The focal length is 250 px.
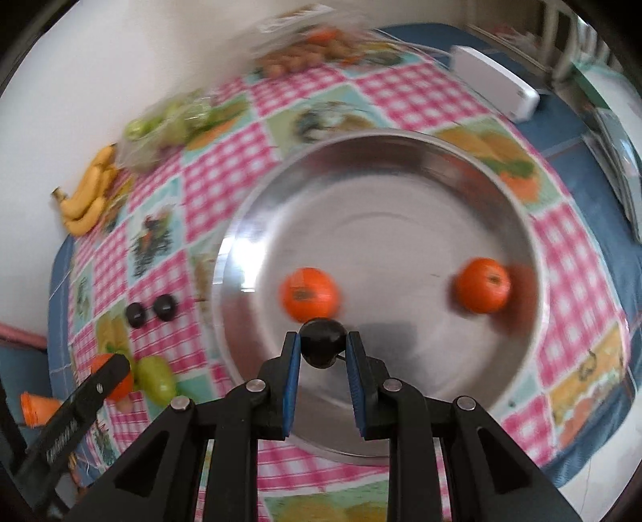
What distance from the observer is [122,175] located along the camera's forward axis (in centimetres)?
34.4

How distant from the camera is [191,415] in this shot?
6.1cm

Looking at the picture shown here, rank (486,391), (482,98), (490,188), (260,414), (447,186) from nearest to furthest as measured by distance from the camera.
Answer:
(260,414) → (486,391) → (490,188) → (447,186) → (482,98)

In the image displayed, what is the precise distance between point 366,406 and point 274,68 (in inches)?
15.73

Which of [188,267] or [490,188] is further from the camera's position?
[188,267]

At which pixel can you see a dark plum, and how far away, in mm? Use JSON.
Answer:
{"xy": [323, 341], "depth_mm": 114}

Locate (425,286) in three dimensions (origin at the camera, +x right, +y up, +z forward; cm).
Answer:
(7.3, -0.7, 15.9)

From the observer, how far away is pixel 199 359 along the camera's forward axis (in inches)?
7.54

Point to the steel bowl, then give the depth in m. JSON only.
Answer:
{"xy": [401, 193], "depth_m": 0.177}

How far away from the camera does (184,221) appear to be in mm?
238

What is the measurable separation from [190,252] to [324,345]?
0.593ft

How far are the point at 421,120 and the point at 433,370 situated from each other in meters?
0.224

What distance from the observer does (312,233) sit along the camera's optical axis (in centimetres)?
19.1

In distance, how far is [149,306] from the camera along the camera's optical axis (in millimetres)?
225

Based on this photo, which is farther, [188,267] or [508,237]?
[188,267]

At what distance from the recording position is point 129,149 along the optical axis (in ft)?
0.880

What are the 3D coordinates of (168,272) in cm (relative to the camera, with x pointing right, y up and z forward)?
(-16.1, 0.3, 22.6)

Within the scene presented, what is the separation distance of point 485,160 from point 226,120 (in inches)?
12.38

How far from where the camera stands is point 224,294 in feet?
0.553
